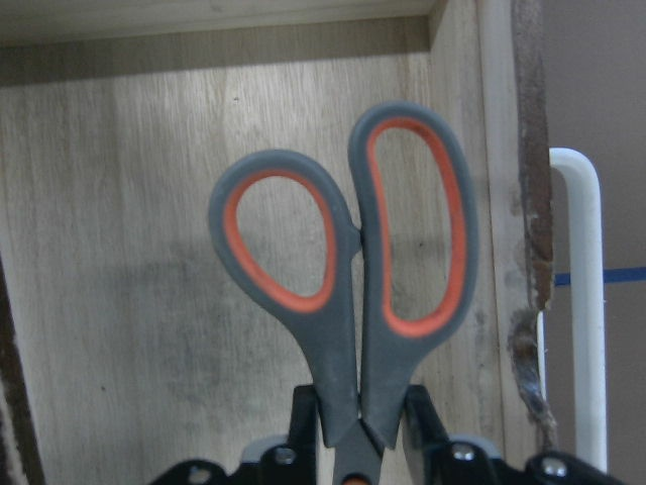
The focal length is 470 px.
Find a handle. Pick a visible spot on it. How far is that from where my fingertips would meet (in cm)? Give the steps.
Where the fingertips would meet: pixel (360, 413), depth ≈ 16.0 cm
Handle: pixel (396, 337), depth ≈ 14.3 cm
Forward = object depth − fingertip depth = 14.3 − 16.0 = -1.7 cm
Right of the fingertips ≈ 1.0 cm
Down from the fingertips ≈ -2.9 cm
Distance = √(forward² + right² + down²) = √((-1.7)² + 1.0² + (-2.9)²) = 3.5 cm
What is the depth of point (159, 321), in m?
0.228
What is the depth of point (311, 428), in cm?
12.9
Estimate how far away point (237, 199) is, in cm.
14.3
